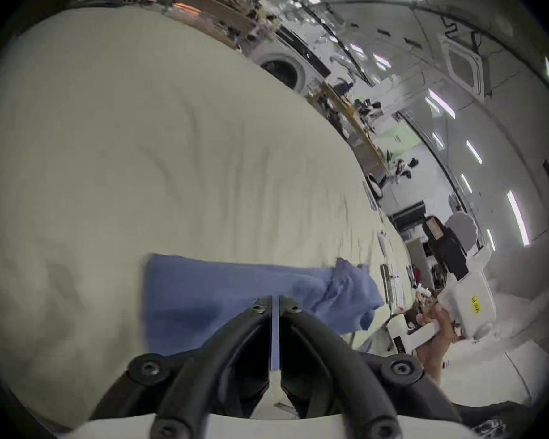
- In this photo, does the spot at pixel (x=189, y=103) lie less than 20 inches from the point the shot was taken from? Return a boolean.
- True
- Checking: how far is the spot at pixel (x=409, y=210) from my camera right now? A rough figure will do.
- Around 430 centimetres
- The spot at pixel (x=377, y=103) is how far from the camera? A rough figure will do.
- Around 327 centimetres
